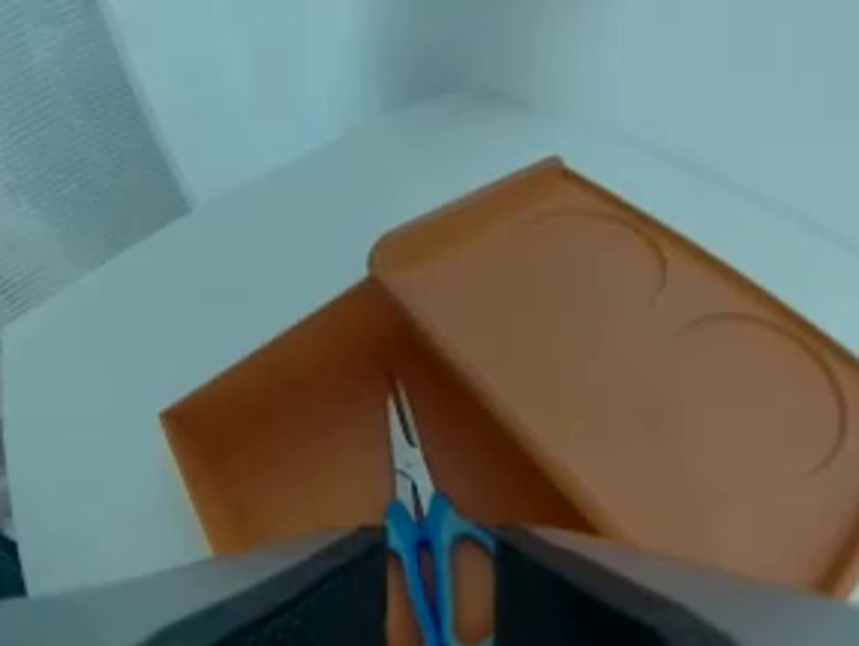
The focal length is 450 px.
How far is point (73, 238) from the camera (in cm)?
105.6
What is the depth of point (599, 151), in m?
0.42
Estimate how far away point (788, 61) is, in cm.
27.4
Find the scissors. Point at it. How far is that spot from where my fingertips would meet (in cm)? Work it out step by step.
Where the fingertips would meet: pixel (416, 519), depth ≈ 10.7 cm
Scissors: pixel (424, 518), depth ≈ 20.1 cm
Ahead = object depth - fingertip depth = 20.1 - 10.7 = 9.4 cm
Right of the fingertips ≈ -0.2 cm
Down from the fingertips ≈ 4.7 cm
Distance = √(ahead² + right² + down²) = √(9.4² + (-0.2)² + 4.7²) = 10.5 cm
